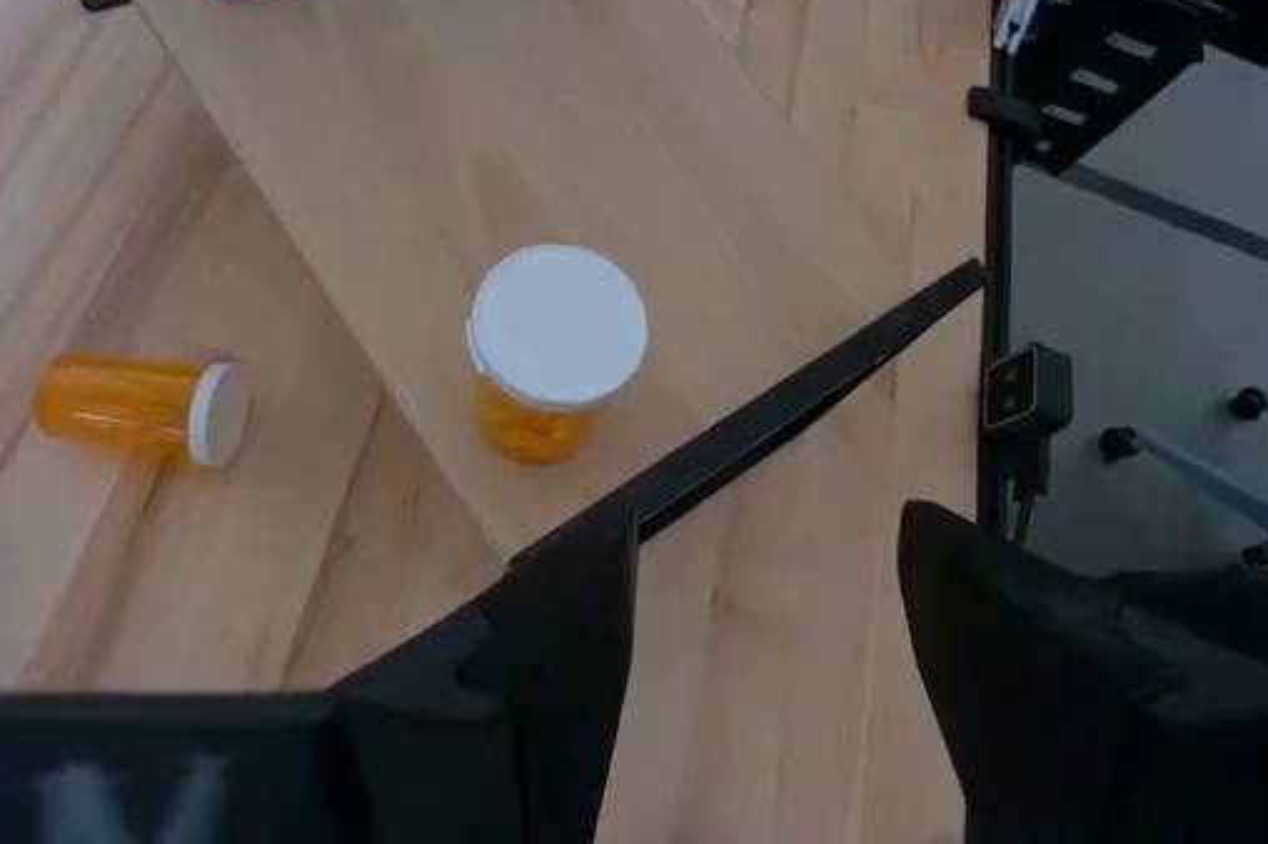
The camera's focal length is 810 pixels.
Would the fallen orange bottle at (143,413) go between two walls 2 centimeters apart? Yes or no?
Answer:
No.
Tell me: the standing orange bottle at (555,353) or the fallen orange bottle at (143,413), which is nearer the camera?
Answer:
standing orange bottle
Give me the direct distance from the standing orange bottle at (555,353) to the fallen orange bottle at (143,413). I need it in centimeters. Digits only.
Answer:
23.7
